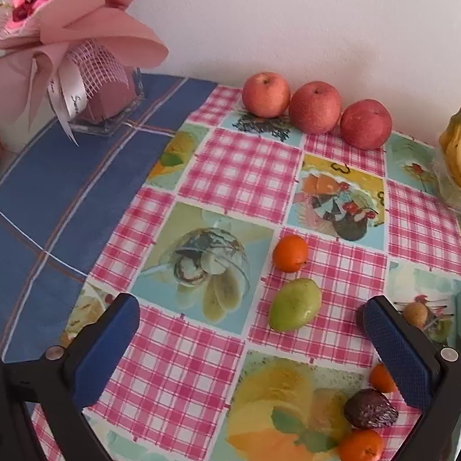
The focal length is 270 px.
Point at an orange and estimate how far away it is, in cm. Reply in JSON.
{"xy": [290, 253], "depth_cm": 23.4}
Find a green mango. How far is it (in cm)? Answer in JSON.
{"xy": [294, 304], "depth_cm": 20.6}
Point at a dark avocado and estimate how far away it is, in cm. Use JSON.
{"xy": [369, 409], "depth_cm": 15.9}
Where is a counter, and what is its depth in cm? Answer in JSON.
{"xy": [227, 165], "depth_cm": 31.9}
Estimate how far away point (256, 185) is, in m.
0.305
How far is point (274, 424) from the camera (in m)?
0.177
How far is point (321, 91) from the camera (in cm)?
32.8
